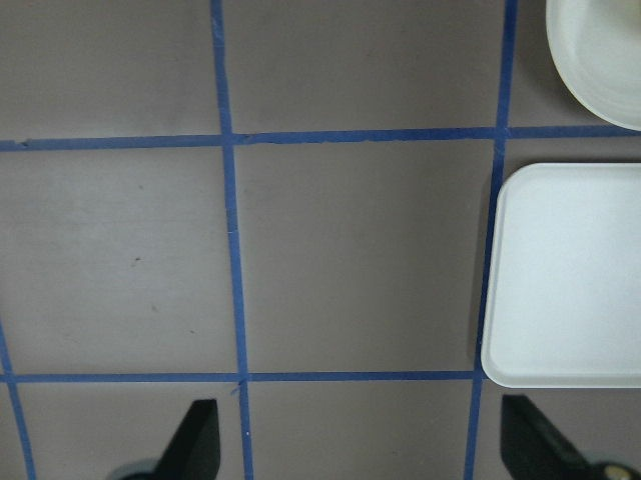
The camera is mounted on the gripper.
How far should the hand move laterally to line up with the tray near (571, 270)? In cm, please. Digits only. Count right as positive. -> +22.1
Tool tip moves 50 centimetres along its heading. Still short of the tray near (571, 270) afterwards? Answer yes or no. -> no
